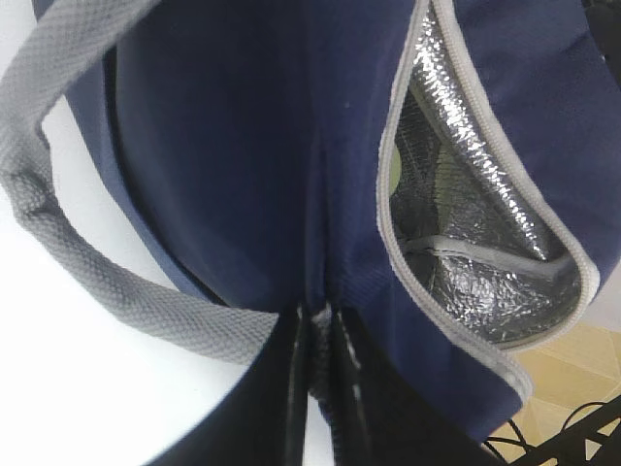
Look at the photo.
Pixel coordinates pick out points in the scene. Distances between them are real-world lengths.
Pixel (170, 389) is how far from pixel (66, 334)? 7.0 cm
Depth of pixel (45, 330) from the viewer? 26.8 cm
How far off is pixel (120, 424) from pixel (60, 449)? 3.3 cm
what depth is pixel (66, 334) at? 27.2 cm
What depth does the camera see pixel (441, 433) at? 6.8 cm
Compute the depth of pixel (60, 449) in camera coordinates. 27.2 cm
